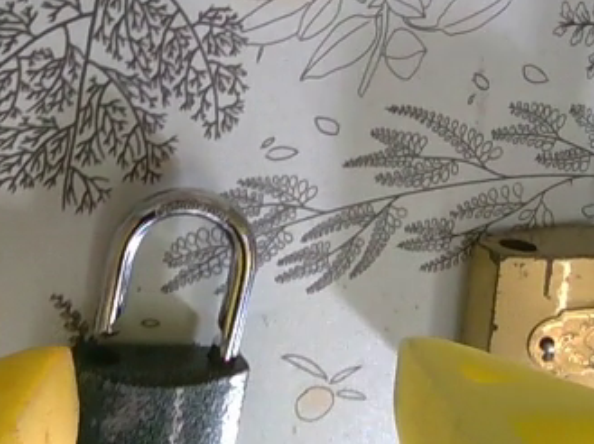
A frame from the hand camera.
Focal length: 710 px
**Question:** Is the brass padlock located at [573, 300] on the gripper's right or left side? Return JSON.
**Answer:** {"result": "right"}

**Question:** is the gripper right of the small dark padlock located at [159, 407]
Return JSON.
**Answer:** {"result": true}

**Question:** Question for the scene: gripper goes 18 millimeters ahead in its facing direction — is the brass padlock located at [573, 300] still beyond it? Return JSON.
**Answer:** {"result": true}

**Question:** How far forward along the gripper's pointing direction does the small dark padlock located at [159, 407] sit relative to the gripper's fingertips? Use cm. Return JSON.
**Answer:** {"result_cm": 1.5}

